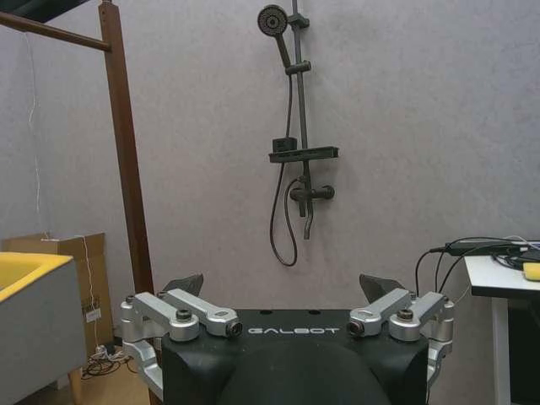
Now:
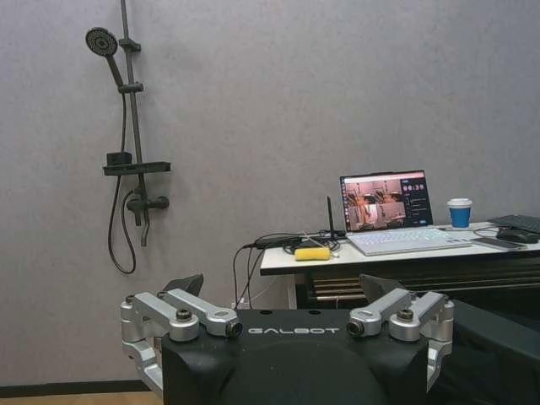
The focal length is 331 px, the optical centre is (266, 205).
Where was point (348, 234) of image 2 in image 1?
out of view
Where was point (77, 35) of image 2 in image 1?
[247, 22]
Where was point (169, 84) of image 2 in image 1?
[339, 59]
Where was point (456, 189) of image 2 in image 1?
out of view
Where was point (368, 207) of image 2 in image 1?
out of view
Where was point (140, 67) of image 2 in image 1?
[308, 44]
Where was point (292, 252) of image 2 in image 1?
[512, 265]
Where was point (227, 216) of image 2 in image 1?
[403, 211]
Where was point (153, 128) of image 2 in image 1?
[319, 111]
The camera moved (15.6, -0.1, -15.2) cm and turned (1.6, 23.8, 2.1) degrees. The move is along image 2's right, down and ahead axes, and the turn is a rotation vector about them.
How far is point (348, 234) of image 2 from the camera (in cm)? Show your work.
Same point in image 1: out of view, so can't triangulate
Depth ≈ 127.5 cm
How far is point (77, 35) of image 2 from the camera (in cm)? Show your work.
Same point in image 1: (247, 22)
Lens distortion: small
Without the rotation = (247, 22) rotated by (-1.6, -23.8, -2.1) degrees = (91, 16)
Disparity in y = 16 − 35 = -19 px
Pixels from centre = 16 − 205 = -189 px
Depth = (focal length × move down − pixels from centre × move ahead) ÷ disparity = (331 × (-0.1) − (-189) × (-15.2)) ÷ (-19) = (-33.1 − 2872.8) ÷ (-19) = -2905.9 ÷ (-19) = 152.9 cm
